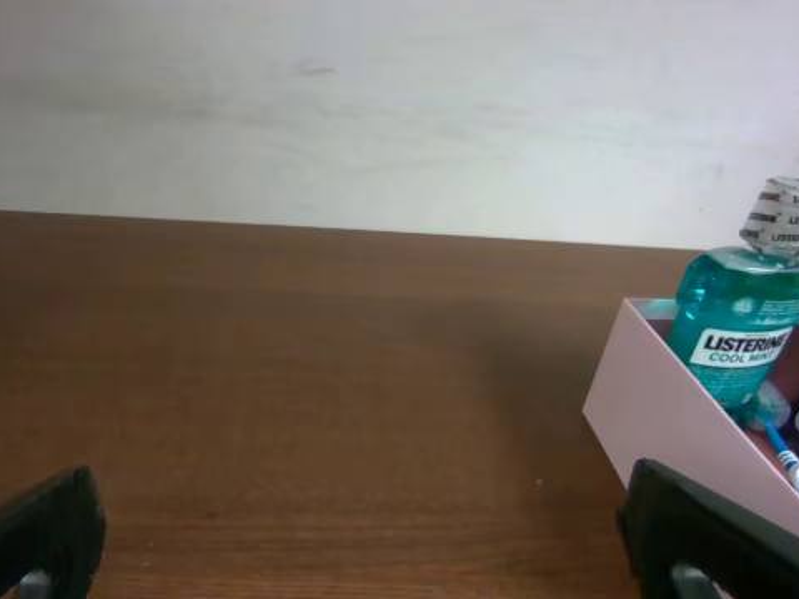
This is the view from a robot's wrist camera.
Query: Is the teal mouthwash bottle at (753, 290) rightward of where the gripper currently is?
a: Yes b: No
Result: a: Yes
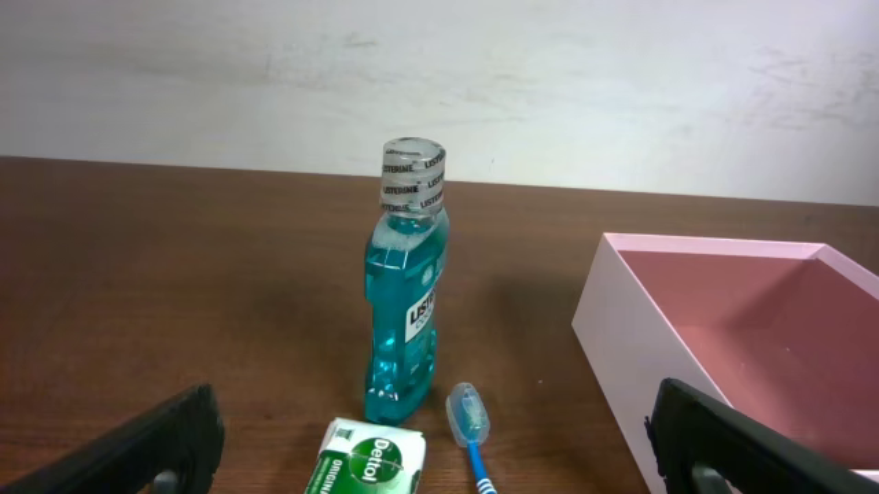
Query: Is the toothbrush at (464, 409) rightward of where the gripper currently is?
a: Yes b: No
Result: a: Yes
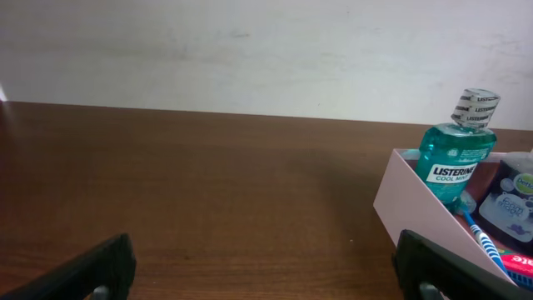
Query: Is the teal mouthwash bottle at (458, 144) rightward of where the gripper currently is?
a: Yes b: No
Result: a: Yes
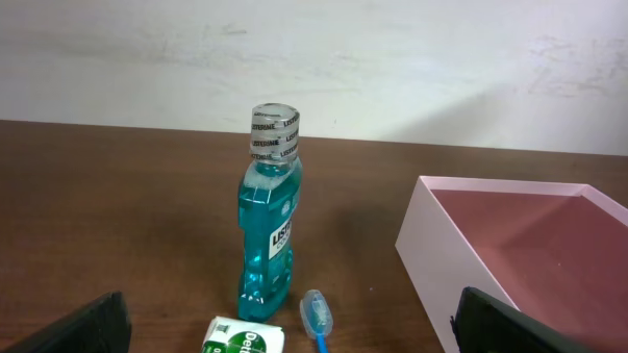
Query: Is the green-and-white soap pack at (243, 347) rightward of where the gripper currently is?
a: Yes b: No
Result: b: No
